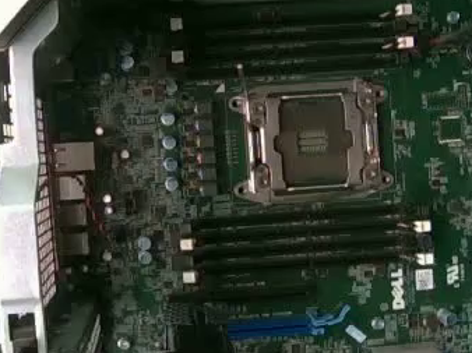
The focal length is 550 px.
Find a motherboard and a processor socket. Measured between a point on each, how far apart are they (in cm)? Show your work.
Motherboard: pixel (298, 173), depth ≈ 35.1 cm
Processor socket: pixel (310, 133), depth ≈ 35.2 cm
Gap across the image ≈ 2.7 cm
Depth gap = 35.2 - 35.1 = 0.1 cm
Total distance = sqrt(gap across the image^2 + depth gap^2) = sqrt(2.7^2 + 0.1^2) = 2.7 cm
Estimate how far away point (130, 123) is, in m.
0.352
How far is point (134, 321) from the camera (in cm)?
35.3
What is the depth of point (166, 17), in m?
0.345
